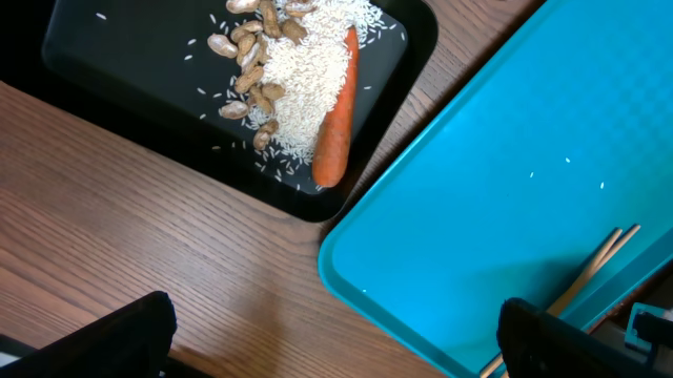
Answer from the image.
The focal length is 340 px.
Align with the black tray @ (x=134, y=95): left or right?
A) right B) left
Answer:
B)
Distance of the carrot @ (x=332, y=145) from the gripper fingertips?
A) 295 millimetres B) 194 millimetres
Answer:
B)
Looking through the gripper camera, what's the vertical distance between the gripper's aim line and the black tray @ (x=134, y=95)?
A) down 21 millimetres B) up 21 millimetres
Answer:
B)
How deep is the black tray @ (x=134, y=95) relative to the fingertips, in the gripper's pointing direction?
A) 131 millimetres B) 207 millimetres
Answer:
B)
